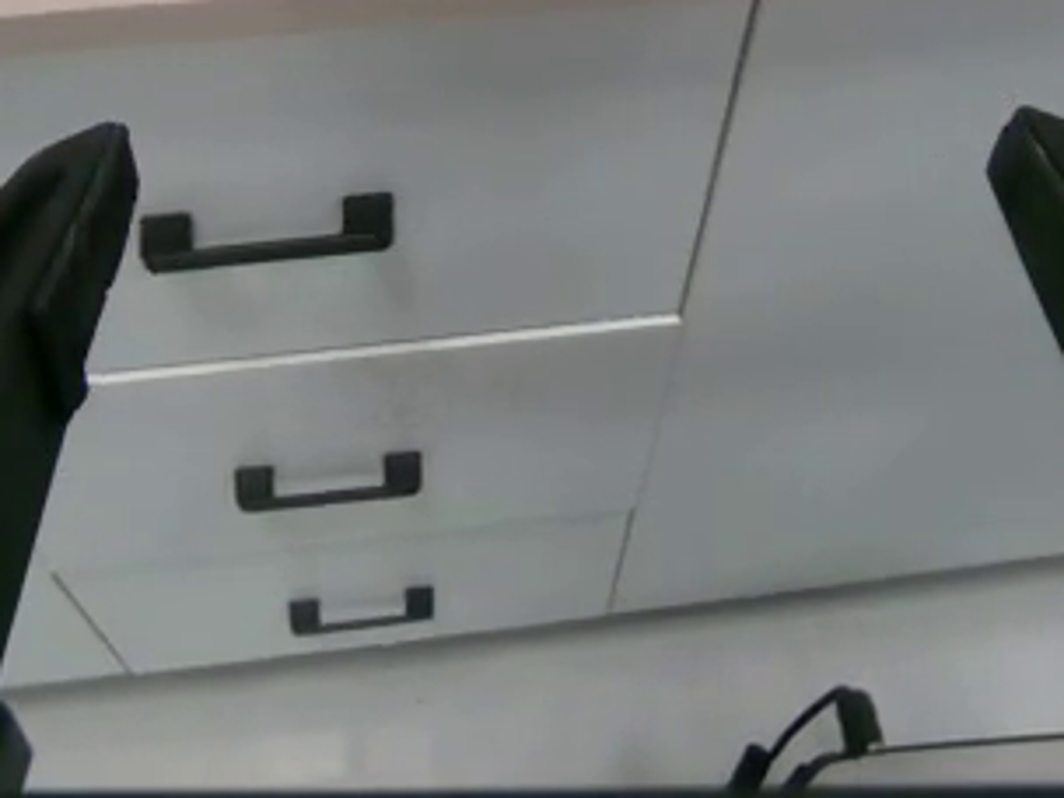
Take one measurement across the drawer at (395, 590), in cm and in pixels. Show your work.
Real size ≈ 35.3 cm
Edges: (101, 624), (615, 566)
Size in the image = √((615 - 101)² + (624 - 566)²) = 517 px
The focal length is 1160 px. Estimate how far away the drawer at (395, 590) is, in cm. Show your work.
Depth = focal length · real size / size in the image = 1160 · 35.3 / 517 = 79.2 cm
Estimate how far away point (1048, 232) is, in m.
0.116
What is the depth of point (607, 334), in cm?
56.9
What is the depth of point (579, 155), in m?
0.463
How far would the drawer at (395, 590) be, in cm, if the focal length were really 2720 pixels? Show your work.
Depth = focal length · real size / size in the image = 2720 · 35.3 / 517 = 185.7 cm
